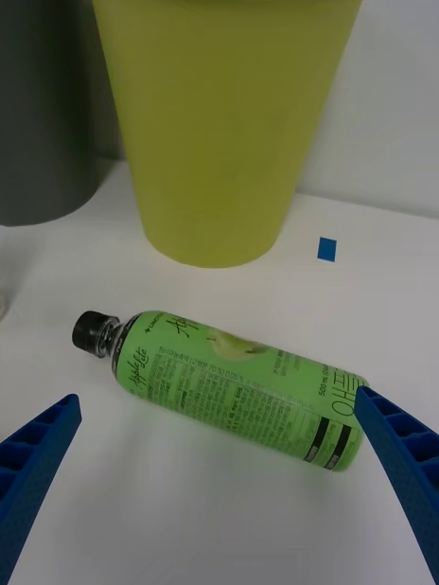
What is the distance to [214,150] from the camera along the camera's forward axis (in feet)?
0.90

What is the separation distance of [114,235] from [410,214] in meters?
0.36

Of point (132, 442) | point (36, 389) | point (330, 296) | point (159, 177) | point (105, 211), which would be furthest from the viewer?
point (105, 211)

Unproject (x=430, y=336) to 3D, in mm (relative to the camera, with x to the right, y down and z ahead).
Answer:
(194, 40, 340)

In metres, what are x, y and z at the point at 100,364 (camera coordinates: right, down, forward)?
(-0.095, 0.058, 0.297)

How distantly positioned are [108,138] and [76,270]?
212mm

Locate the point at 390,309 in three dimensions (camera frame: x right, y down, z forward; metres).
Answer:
(0.165, 0.016, 0.358)

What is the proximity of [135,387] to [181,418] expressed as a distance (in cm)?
4.9

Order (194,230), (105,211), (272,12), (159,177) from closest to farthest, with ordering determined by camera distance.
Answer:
(272,12) < (159,177) < (194,230) < (105,211)

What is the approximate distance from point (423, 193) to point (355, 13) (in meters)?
0.27

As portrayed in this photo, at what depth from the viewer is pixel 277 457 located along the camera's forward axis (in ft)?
0.85

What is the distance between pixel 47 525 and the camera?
0.22 m

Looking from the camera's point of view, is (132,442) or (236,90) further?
(132,442)

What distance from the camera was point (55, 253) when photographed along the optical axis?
379 mm

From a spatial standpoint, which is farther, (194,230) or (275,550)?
(194,230)

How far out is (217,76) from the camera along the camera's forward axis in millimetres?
230

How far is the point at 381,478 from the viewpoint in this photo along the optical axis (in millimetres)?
254

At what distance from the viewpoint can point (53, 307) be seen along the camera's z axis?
0.33 meters

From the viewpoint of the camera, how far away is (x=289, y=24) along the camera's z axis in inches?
8.22

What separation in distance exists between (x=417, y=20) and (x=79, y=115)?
326 millimetres

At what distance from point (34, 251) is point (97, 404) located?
0.629 feet

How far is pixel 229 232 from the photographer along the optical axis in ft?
1.13
